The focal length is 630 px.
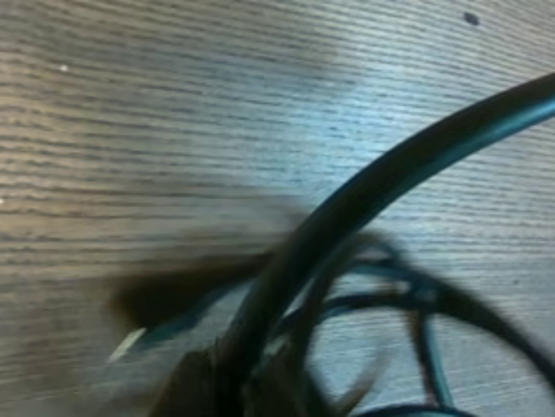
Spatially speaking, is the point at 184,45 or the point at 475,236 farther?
the point at 475,236

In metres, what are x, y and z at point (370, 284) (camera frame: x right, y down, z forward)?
(0.030, 0.025, 0.212)

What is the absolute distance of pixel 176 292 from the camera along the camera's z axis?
170 mm

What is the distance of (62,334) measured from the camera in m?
0.15

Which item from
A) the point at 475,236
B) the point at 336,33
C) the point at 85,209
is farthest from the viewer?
the point at 475,236

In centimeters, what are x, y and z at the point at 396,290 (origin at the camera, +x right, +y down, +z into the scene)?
(4.0, 2.8, 22.0)

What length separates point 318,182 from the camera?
188mm

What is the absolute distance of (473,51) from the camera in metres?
0.21

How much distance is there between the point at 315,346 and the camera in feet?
0.67

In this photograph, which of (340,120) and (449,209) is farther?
(449,209)

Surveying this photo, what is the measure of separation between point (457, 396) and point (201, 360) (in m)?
0.20

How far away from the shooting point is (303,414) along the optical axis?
7.5cm

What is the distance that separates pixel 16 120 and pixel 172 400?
0.08m

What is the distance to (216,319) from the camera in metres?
0.18

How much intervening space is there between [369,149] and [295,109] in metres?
0.03

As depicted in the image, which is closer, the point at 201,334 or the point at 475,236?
the point at 201,334

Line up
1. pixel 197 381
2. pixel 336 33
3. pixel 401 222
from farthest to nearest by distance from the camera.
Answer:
pixel 401 222
pixel 336 33
pixel 197 381

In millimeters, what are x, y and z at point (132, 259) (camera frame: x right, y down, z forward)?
(-37, 13, 160)

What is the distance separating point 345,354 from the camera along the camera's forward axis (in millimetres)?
215

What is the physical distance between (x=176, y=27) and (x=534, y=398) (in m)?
0.24

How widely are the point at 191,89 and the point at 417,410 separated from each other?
0.15 m

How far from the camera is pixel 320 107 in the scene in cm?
18.0

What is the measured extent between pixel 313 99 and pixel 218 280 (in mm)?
58
